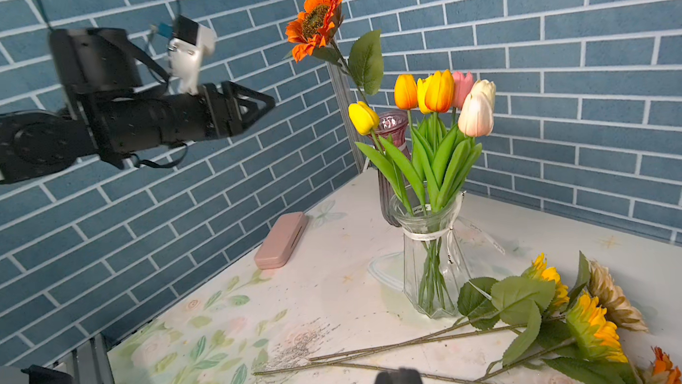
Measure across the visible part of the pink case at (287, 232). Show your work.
Physical size ≈ 15.3 cm
Opposite edges: (264, 269), (300, 212)
Size in pixels = sqrt((300 - 264)^2 + (269 - 212)^2) = 67 px
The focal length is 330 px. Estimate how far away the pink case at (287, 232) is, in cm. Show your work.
Distance from the camera = focal length * physical size / size in pixels = 330 * 15.3 / 67 = 75.4 cm
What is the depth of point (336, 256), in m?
0.707
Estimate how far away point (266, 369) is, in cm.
52.1
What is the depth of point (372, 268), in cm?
64.7
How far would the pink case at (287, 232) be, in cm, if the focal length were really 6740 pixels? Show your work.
Distance from the camera = focal length * physical size / size in pixels = 6740 * 15.3 / 67 = 1539.1 cm
